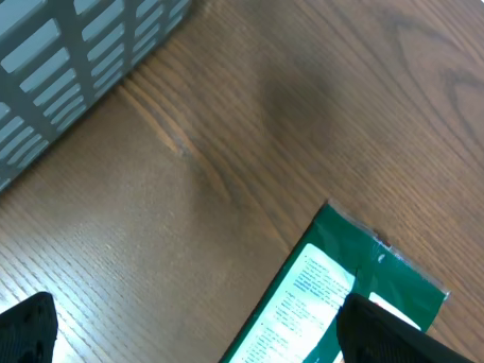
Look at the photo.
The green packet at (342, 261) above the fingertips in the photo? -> yes
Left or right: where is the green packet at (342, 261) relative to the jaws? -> right
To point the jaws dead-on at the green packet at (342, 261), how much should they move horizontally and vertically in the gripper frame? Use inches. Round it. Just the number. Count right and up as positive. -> 5, -5
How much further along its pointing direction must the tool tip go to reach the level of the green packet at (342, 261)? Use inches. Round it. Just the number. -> 7
